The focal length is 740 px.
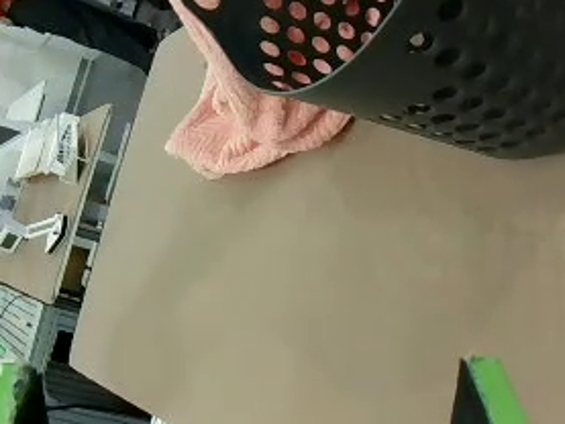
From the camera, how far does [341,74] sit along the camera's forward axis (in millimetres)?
366

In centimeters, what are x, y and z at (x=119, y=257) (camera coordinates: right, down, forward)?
(-25.1, 7.3, 112.2)

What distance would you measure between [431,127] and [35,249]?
6.477 feet

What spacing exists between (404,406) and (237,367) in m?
0.249

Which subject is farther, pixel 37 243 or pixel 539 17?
pixel 37 243

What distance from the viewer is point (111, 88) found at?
3.456 m

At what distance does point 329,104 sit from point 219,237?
0.466 m

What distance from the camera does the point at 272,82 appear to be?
433 mm

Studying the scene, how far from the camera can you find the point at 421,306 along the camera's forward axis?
55.0 cm

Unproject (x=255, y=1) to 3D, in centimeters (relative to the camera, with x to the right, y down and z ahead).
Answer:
(-1.8, -15.0, 51.1)

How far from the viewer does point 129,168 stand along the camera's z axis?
1.216 m

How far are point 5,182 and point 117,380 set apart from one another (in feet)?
7.090

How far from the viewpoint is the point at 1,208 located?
2.782 m

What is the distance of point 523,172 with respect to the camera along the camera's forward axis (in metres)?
0.501

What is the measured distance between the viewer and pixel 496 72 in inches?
14.89

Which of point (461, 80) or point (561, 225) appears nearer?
point (461, 80)

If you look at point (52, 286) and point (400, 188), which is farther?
point (52, 286)
